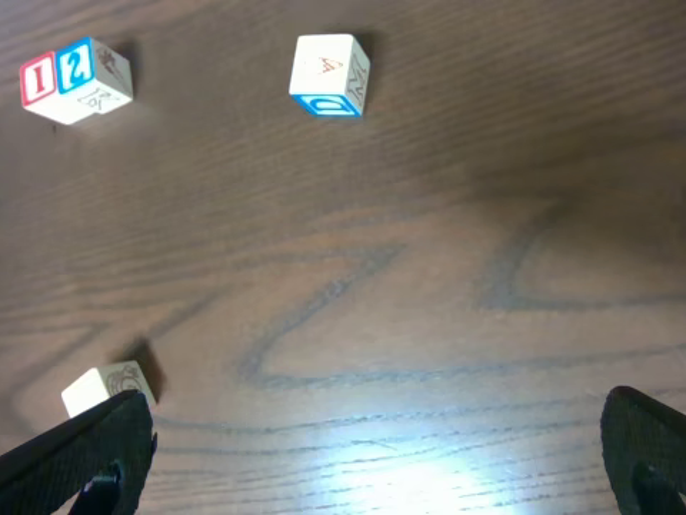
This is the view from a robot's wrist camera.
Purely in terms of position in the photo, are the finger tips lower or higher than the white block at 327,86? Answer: lower
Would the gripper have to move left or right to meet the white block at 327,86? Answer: left
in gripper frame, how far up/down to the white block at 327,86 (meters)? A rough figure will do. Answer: up by 0.05
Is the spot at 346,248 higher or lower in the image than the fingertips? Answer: higher
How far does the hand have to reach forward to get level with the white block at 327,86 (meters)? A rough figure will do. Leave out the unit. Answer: 0.16
